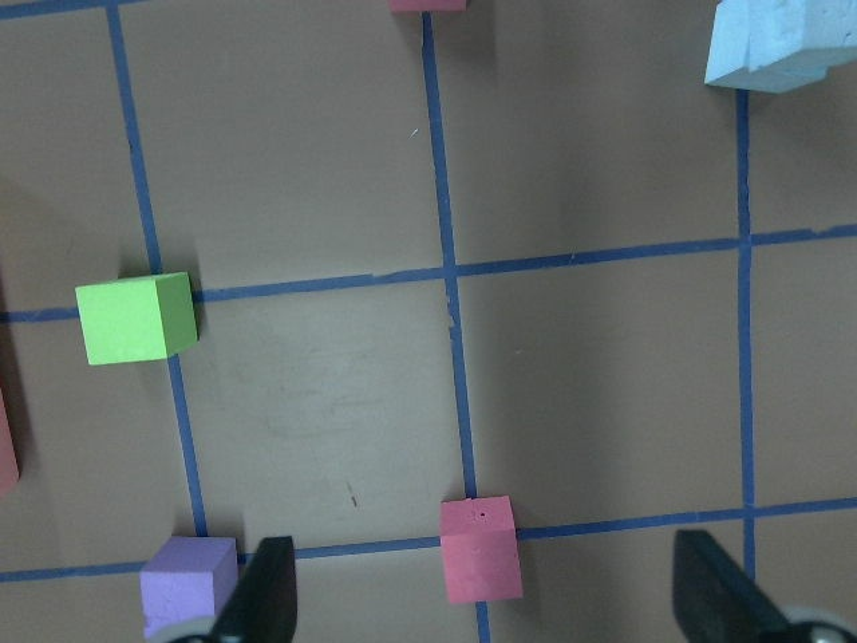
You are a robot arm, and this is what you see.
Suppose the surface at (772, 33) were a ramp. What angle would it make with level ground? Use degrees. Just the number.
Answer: 80
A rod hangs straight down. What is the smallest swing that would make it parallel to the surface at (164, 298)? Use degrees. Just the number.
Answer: 2
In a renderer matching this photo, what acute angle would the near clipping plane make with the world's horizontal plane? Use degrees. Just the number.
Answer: 9
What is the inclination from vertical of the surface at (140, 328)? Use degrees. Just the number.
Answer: 89
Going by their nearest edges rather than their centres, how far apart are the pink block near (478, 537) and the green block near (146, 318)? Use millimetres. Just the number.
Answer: 243
